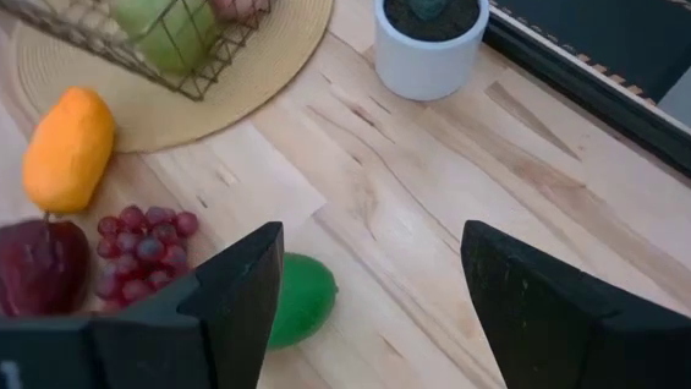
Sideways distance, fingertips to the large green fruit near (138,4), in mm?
left: 190 millimetres
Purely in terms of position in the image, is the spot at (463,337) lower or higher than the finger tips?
lower
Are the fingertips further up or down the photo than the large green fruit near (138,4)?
down
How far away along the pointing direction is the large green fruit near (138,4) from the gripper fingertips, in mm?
approx. 290 millimetres
